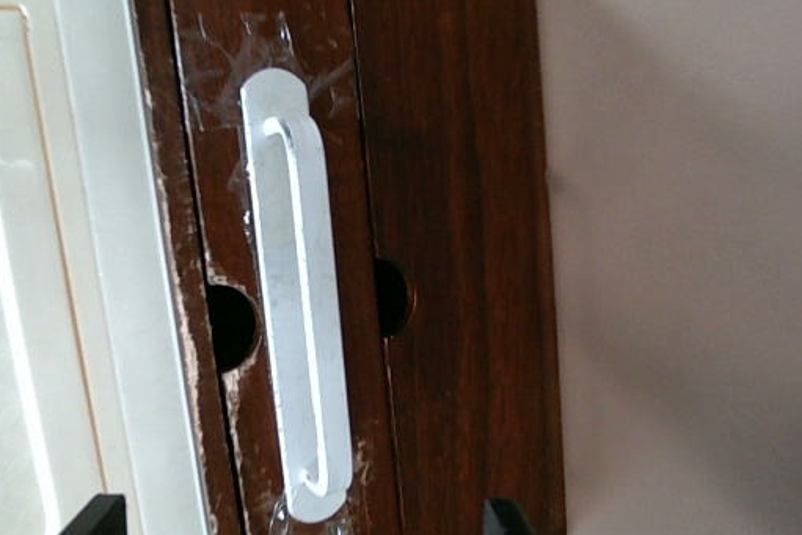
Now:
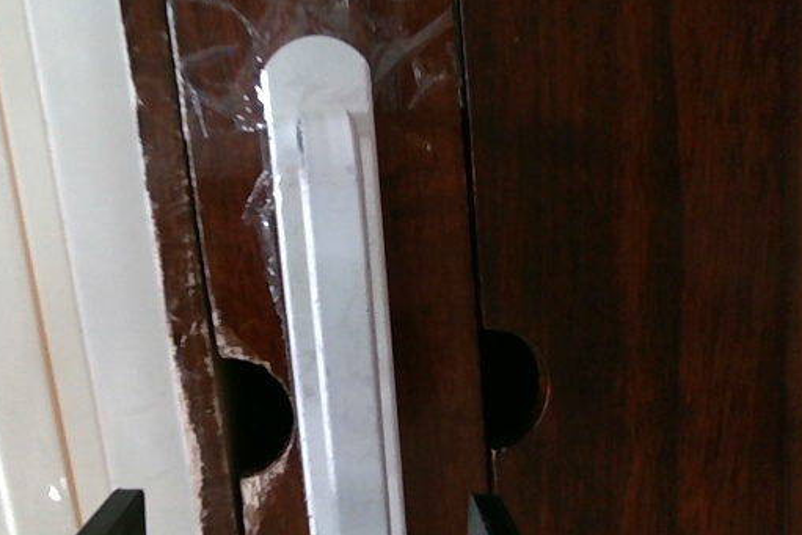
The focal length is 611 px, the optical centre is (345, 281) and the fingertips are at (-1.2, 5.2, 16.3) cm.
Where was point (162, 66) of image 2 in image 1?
[170, 81]
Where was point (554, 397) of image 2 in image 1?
[419, 302]
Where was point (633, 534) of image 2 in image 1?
[466, 387]
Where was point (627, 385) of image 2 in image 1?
[458, 292]
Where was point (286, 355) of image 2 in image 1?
[256, 280]
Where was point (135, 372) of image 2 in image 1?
[139, 302]
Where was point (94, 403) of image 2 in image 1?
[107, 329]
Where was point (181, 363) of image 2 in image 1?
[183, 289]
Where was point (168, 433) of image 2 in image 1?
[164, 348]
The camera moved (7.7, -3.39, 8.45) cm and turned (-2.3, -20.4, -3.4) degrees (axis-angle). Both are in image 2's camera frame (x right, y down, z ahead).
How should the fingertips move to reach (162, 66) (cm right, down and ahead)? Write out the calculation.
In image 1: (170, 81)
Lens distortion: small
Without the rotation = (170, 81) rotated by (2.3, 20.4, 3.4) degrees = (404, 57)
Disparity in x = 404 - 162 = 242 px
Pixels from centre = 404 - 345 = 59 px
Depth = (focal length * move right - pixels from centre * move ahead) / disparity = (611 * 7.7 - 59 * 8.45) / 242 = (4704.7 - 498.55) / 242 = 4206.15 / 242 = 17.4 cm
Right of the camera = (x - centre x) * depth / focal length = (162 - 345) * 17.4 / 611 = -5.2 cm
Down from the camera = (y - centre y) * depth / focal length = (66 - 281) * 17.4 / 611 = -6.1 cm
Offset = (right, down, depth) - fingertips = (-5.2, -6.1, 17.4) - (-1.2, 5.2, 16.3) = (-4.0, -11.3, 1.1) cm
Would closing now pinch that exact spot? no
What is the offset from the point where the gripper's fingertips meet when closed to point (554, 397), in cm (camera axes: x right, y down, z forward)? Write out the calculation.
In image 1: (419, 302)
Lens distortion: small
Without the rotation = (419, 302) rotated by (2.3, 20.4, 3.4) degrees = (659, 290)
Disparity in y = 290 - 397 = -107 px
Pixels from centre = 290 - 281 = 9 px
Depth = (focal length * move down - pixels from centre * move ahead) / disparity = (611 * (-3.39) - 9 * 8.45) / (-107) = (-2071.29 - 76.05) / (-107) = -2147.34 / (-107) = 20.1 cm
Right of the camera = (x - centre x) * depth / focal length = (554 - 345) * 20.1 / 611 = 6.9 cm
Down from the camera = (y - centre y) * depth / focal length = (397 - 281) * 20.1 / 611 = 3.8 cm
Offset = (right, down, depth) - fingertips = (6.9, 3.8, 20.1) - (-1.2, 5.2, 16.3) = (8.1, -1.4, 3.8) cm
Would closing now pinch that exact spot? no
